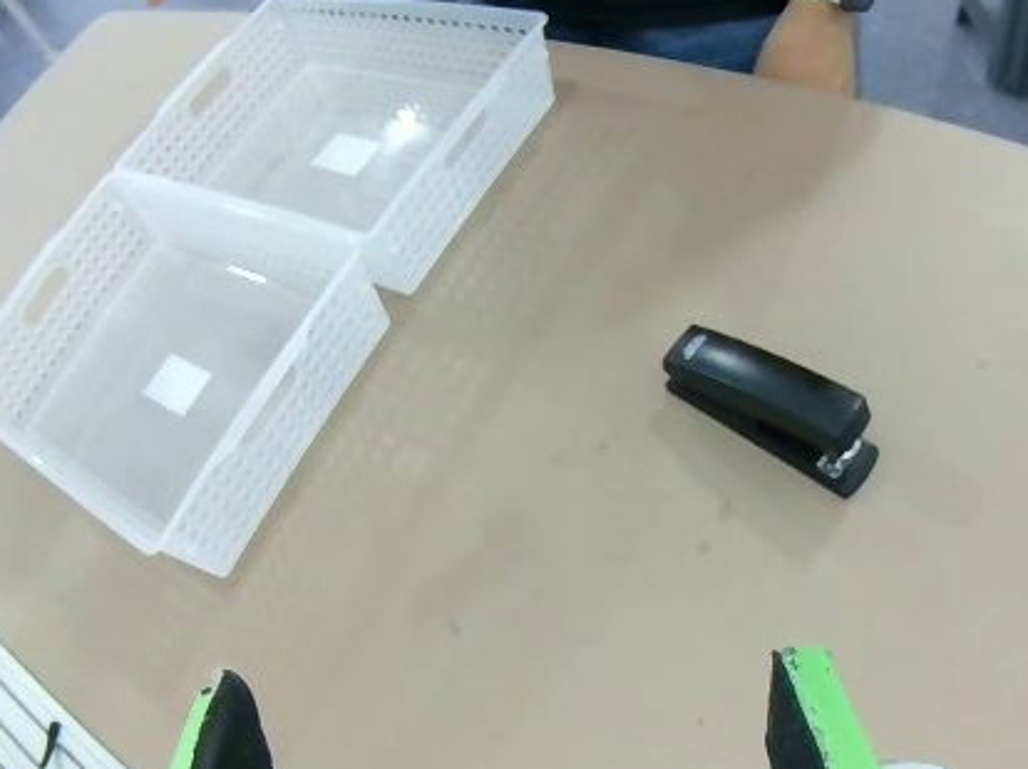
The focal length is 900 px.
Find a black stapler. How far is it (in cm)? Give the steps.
Position in the image: (788, 410)
Edge pixels: (678, 340), (875, 460)
Size in the image = sqrt((875 - 678)**2 + (460 - 340)**2) = 231 px
True size ~ 11.8 cm
Distance = focal length * true size / size in the image = 900 * 11.8 / 231 = 46.0 cm
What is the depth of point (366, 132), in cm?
64.4
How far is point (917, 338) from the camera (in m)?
0.48
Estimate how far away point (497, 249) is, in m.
0.57
